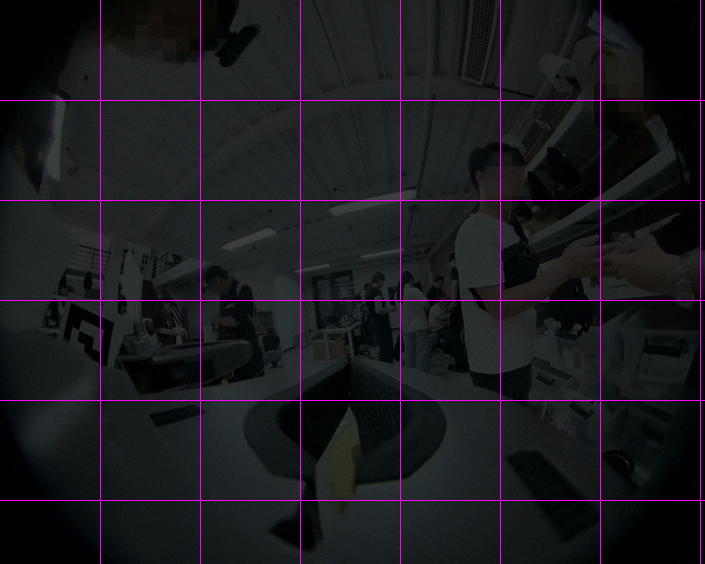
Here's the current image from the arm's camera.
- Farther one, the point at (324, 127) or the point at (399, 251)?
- the point at (399, 251)
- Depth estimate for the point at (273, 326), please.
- 4.28 m
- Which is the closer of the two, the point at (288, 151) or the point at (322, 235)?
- the point at (288, 151)
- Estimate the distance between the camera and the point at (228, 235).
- 2.90 m
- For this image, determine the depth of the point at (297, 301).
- 5.26 m
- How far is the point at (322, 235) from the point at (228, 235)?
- 2.03 m
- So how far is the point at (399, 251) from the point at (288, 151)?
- 3.57 m
